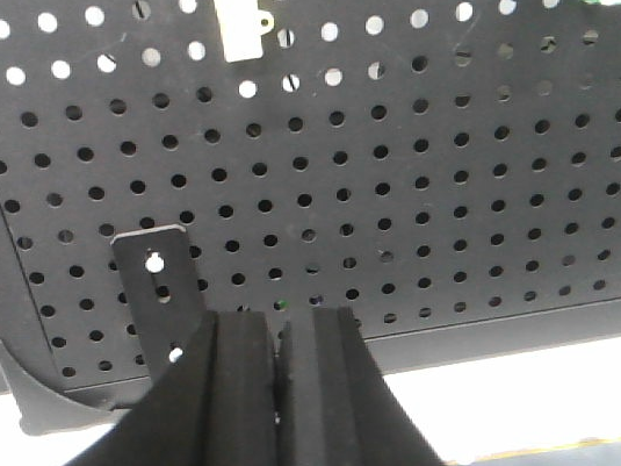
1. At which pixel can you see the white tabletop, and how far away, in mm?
column 499, row 391, 266 mm
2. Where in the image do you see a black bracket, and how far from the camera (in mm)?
column 157, row 286, 235 mm
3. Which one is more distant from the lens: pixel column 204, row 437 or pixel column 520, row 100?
Pixel column 520, row 100
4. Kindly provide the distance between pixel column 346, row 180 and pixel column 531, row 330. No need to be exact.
Approx. 119 mm
